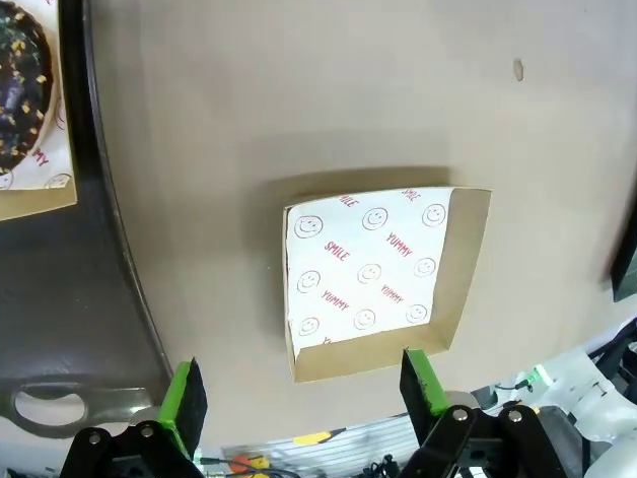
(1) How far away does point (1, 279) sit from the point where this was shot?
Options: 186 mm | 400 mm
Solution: 186 mm
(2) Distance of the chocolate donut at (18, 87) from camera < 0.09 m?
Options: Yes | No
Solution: No
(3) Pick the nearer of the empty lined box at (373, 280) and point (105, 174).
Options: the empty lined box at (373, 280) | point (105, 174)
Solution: point (105, 174)
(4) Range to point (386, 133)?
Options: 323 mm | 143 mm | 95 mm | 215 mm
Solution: 215 mm
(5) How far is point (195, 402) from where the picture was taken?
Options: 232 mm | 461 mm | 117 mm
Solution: 117 mm
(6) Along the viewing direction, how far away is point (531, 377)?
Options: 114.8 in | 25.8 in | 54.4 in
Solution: 25.8 in
